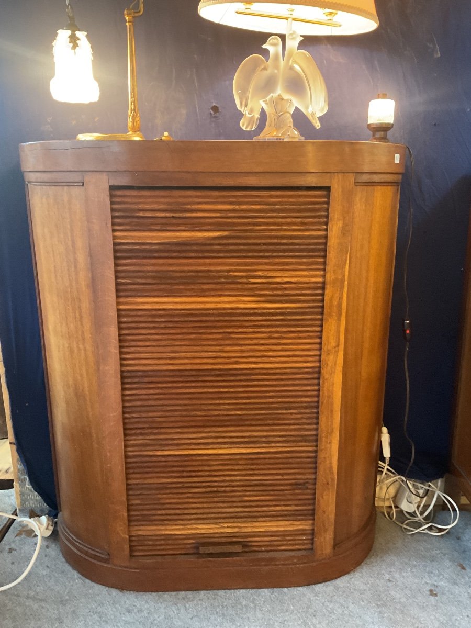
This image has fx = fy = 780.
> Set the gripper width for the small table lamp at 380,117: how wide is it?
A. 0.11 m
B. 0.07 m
B. 0.07 m
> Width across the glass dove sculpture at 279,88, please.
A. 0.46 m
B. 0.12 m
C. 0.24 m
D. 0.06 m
C. 0.24 m
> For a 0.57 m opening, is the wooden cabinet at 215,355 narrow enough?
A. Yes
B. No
B. No
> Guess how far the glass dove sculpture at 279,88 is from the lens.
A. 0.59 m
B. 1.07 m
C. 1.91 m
C. 1.91 m
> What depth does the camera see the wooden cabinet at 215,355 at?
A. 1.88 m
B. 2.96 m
A. 1.88 m
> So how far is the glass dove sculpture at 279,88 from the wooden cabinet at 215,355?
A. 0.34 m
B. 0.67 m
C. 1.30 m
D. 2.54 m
B. 0.67 m
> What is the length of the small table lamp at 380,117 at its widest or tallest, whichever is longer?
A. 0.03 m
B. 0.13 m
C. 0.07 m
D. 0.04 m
B. 0.13 m
